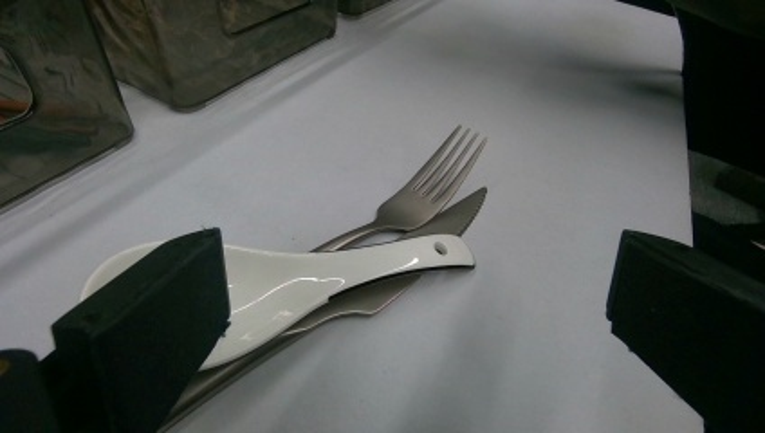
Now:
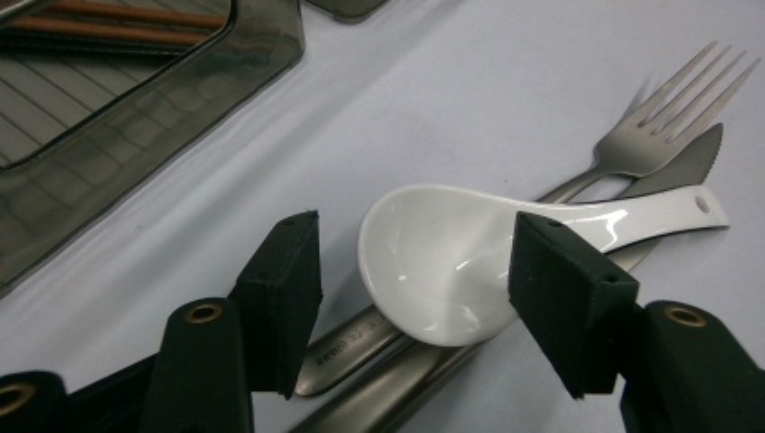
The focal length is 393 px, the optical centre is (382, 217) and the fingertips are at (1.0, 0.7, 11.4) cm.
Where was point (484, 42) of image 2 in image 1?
[302, 126]
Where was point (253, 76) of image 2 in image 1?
[72, 155]
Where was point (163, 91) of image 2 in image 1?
out of view
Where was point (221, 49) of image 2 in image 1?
[23, 130]
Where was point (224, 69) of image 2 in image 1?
[36, 149]
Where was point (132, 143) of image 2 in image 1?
out of view
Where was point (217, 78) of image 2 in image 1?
[29, 157]
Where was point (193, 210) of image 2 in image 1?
out of view
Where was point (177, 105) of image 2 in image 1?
out of view
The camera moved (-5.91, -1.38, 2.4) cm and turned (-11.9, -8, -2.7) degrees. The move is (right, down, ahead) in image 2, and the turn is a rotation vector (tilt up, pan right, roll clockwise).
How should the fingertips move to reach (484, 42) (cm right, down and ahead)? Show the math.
Same point in image 1: (302, 126)
Lens distortion: small
Without the rotation = (302, 126) rotated by (11.9, 8, 2.7) degrees = (361, 34)
Disparity in x = 361 - 484 = -123 px
Pixels from centre = 361 - 382 = -21 px
Depth = (focal length * move right - pixels from centre * move ahead) / disparity = (393 * (-5.91) - (-21) * 2.4) / (-123) = (-2322.63 - (-50.4)) / (-123) = -2272.23 / (-123) = 18.5 cm
Right of the camera = (x - centre x) * depth / focal length = (484 - 382) * 18.5 / 393 = 4.8 cm
Down from the camera = (y - centre y) * depth / focal length = (42 - 217) * 18.5 / 393 = -8.2 cm
From the fingertips = (right, down, depth) - fingertips = (4.8, -8.2, 18.5) - (1.0, 0.7, 11.4) = (3.8, -8.9, 7.1) cm
Would closing now pinch that exact spot? no
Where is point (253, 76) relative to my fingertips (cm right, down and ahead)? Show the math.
Same point in image 1: (72, 155)
Lens distortion: small
Without the rotation = (72, 155) rotated by (11.9, 8, 2.7) degrees = (143, 64)
Disparity in x = 143 - 253 = -110 px
Pixels from centre = 143 - 382 = -239 px
Depth = (focal length * move right - pixels from centre * move ahead) / disparity = (393 * (-5.91) - (-239) * 2.4) / (-110) = (-2322.63 - (-573.6)) / (-110) = -1749.03 / (-110) = 15.9 cm
Right of the camera = (x - centre x) * depth / focal length = (253 - 382) * 15.9 / 393 = -5.2 cm
Down from the camera = (y - centre y) * depth / focal length = (76 - 217) * 15.9 / 393 = -5.7 cm
From the fingertips = (right, down, depth) - fingertips = (-5.2, -5.7, 15.9) - (1.0, 0.7, 11.4) = (-6.2, -6.4, 4.5) cm
Would closing now pinch that exact spot? no
